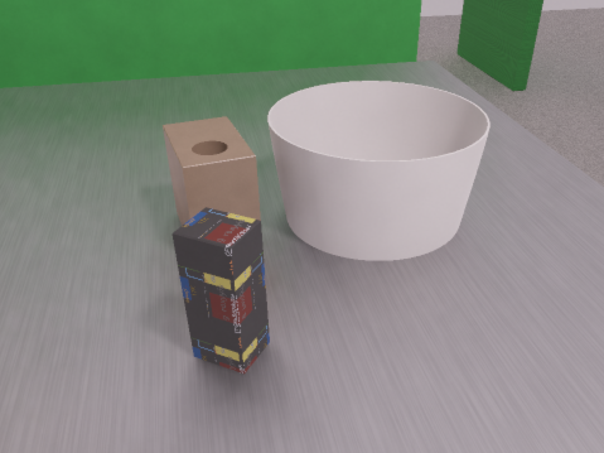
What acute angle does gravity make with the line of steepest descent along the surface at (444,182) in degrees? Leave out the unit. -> 7
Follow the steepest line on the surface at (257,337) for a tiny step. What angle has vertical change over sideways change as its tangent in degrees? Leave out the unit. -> 90
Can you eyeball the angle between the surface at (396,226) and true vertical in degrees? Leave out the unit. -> 8
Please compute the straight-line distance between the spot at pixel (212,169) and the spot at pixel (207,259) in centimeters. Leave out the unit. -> 11.5
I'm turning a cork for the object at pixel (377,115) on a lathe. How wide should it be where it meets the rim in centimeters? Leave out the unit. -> 16.3
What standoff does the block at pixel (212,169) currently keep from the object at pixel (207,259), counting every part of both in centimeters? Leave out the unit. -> 7.6
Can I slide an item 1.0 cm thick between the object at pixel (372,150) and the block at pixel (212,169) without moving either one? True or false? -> true
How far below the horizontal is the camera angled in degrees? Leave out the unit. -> 31
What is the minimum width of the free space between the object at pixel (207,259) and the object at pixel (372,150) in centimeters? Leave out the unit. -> 9.4
